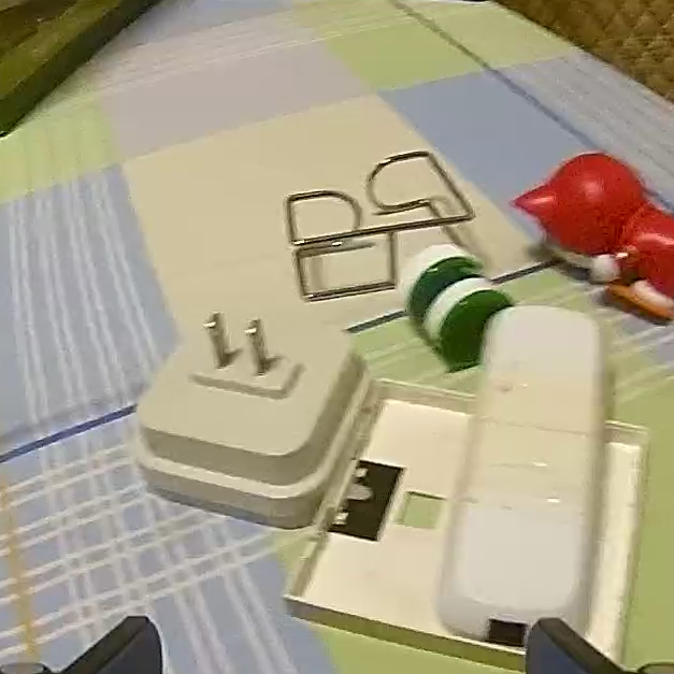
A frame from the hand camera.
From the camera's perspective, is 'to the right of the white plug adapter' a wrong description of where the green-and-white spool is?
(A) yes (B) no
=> (B) no
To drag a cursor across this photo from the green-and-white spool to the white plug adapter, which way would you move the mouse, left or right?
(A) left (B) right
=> (A) left
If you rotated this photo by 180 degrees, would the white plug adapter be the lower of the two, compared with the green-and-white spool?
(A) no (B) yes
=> (A) no
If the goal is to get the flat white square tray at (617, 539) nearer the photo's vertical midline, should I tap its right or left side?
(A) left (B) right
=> (B) right
